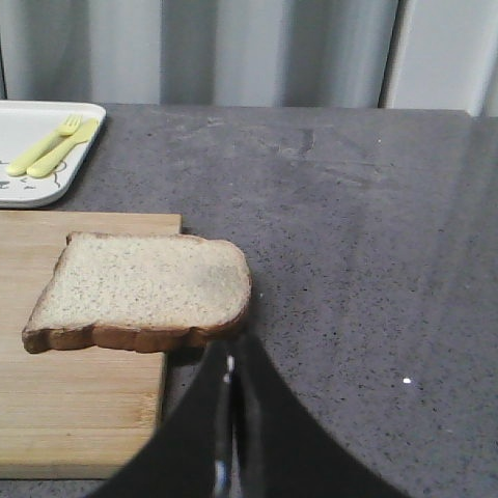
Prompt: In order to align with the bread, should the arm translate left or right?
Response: Left.

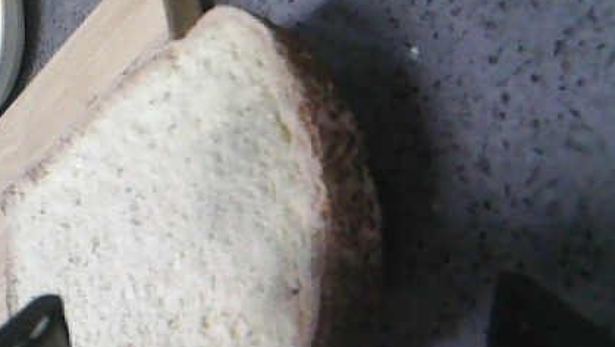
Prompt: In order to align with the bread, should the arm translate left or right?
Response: Left.

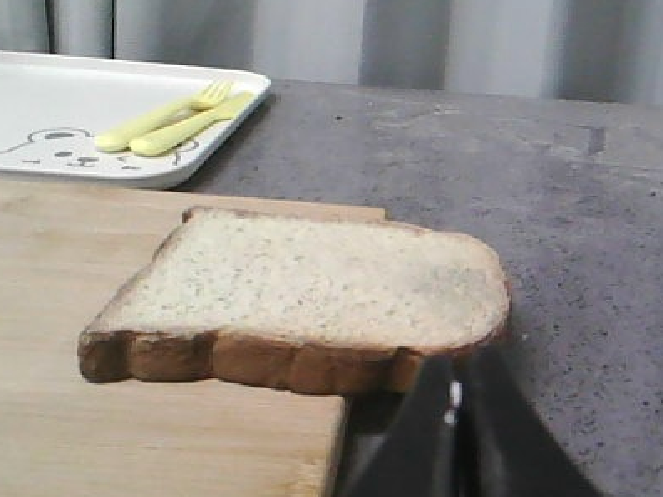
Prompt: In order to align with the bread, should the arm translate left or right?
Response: Left.

